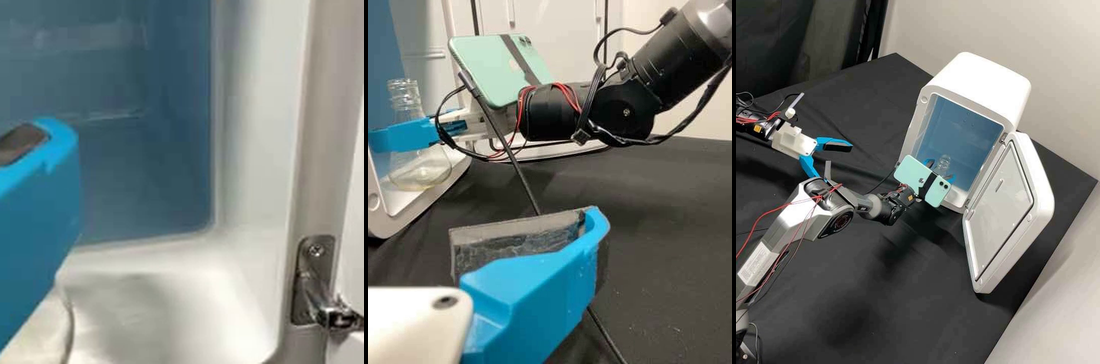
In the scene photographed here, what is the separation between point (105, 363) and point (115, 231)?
7.9 cm

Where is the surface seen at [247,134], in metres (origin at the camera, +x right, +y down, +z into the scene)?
(0.022, -0.016, 0.212)

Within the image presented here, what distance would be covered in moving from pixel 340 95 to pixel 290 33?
0.021 meters

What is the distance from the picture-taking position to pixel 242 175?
224 mm

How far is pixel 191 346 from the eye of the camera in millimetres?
218

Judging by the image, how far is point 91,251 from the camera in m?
0.269

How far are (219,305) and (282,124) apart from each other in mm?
86

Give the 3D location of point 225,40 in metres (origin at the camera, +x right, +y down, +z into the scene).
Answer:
(0.015, -0.048, 0.220)

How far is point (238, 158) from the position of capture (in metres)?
0.225

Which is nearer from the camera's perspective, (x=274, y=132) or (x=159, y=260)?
(x=274, y=132)

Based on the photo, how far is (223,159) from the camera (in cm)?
24.6

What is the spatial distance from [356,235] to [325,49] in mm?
51

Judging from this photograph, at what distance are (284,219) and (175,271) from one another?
0.264 ft

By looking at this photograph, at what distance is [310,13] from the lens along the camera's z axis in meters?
0.154

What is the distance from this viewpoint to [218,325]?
0.740 feet

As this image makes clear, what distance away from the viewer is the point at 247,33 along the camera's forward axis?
19.9 cm

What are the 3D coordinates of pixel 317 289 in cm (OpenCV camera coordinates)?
(4.2, 3.3, 19.1)

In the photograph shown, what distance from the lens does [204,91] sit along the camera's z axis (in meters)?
0.253

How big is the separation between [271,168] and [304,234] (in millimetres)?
23
